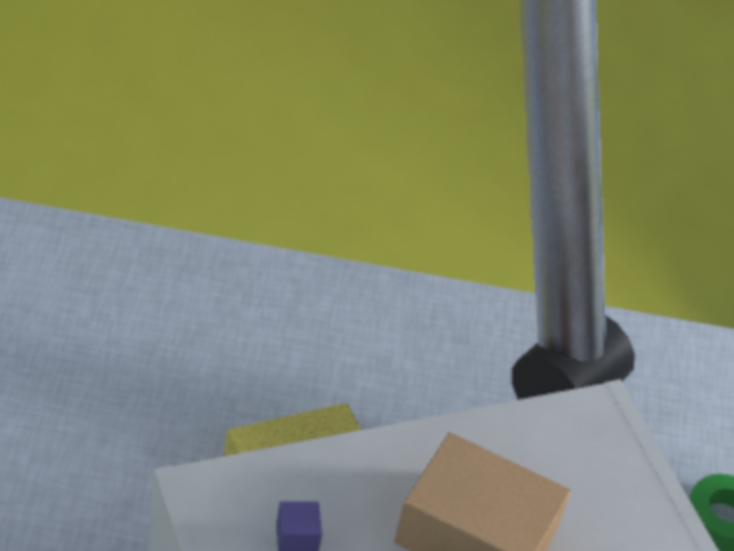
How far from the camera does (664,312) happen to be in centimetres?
252.9

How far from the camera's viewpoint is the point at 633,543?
1.036 metres

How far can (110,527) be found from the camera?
1257 mm

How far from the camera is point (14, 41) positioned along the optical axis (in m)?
2.764

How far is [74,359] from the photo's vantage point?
136.3cm

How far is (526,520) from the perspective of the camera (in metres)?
0.987

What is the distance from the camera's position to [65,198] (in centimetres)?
253.1

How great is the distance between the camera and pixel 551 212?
3.790 ft
